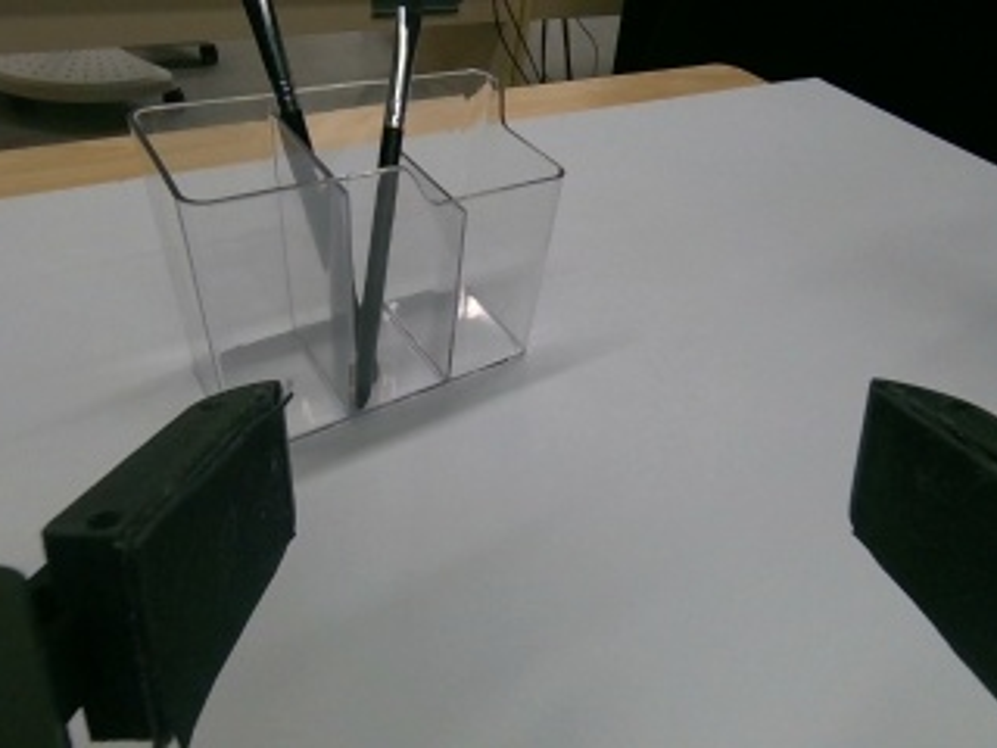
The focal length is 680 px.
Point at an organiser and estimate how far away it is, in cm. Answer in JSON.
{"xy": [266, 204], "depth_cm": 17.8}
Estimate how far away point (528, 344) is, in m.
0.29
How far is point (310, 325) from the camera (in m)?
0.21
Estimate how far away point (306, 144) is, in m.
0.23
